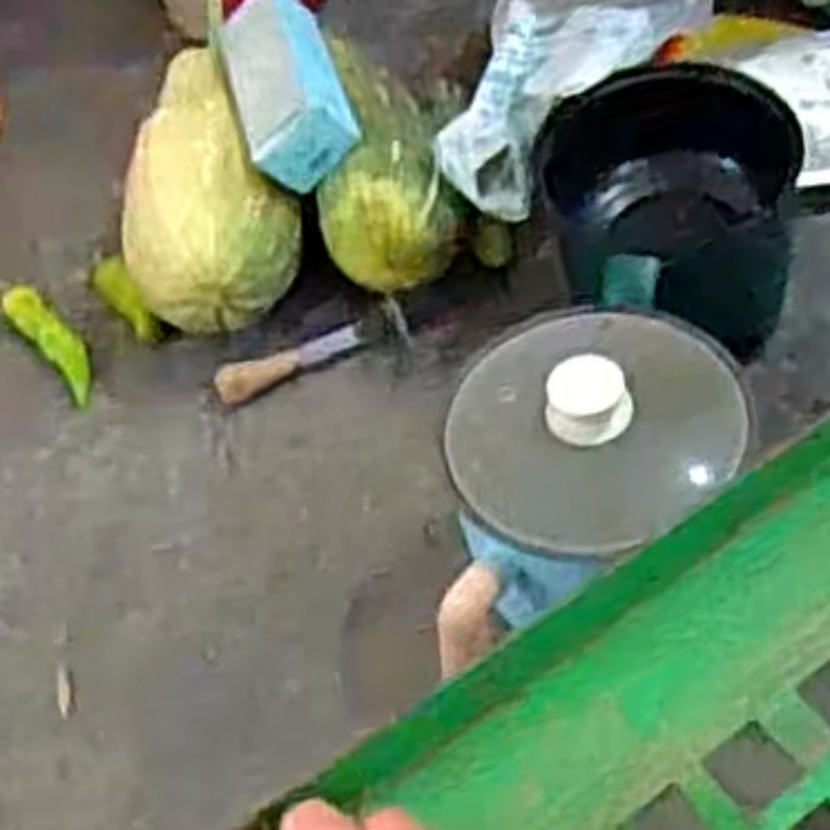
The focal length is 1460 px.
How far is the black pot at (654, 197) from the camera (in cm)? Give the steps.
Edge pixels: (735, 69), (736, 359)
Actual span: about 19.1 cm
Span in the image = sqrt((736 - 735)^2 + (359 - 69)^2) = 290 px
Depth = focal length * actual span / span in the image = 1460 * 19.1 / 290 = 96.2 cm
